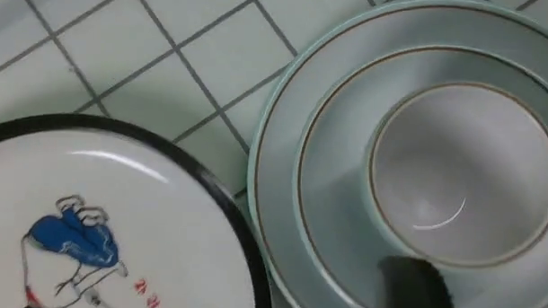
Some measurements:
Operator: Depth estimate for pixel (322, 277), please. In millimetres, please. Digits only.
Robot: 366
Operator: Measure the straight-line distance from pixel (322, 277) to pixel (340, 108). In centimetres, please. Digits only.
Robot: 7.7
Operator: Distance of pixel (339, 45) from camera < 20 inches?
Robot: yes
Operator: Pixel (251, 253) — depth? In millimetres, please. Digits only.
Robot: 360
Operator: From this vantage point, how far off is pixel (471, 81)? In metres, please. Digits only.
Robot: 0.385
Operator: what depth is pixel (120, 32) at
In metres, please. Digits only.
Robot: 0.390
